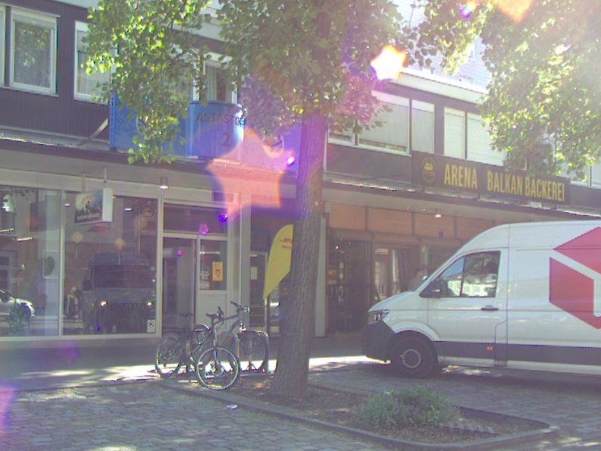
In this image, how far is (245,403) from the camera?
344 inches

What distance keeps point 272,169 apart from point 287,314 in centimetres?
609

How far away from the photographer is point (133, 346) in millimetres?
13911

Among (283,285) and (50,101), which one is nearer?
(283,285)

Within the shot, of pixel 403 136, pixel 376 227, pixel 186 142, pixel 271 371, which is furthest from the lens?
pixel 403 136

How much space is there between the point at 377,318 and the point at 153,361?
4083 mm

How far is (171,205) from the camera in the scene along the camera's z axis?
1966cm

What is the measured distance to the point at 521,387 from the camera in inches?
456

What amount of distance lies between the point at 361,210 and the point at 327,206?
1.22 metres

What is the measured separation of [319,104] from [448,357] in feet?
17.3

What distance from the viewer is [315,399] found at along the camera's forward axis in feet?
30.6

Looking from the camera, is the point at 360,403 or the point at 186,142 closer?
the point at 360,403

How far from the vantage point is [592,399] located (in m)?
10.8

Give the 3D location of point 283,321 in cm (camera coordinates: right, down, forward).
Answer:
(-24, 123, 1004)

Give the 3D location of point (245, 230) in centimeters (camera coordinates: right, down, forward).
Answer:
(-157, 11, 2098)

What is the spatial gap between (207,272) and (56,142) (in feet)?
20.2

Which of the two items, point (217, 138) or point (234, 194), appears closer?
point (217, 138)

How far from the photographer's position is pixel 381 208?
842 inches

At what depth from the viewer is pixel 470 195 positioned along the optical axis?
20.6 meters

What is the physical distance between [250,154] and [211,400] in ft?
23.5

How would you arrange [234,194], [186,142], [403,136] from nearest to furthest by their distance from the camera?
[186,142], [234,194], [403,136]

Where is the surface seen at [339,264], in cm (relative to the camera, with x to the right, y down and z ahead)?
(101, 103, 2115)

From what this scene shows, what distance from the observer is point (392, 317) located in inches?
515
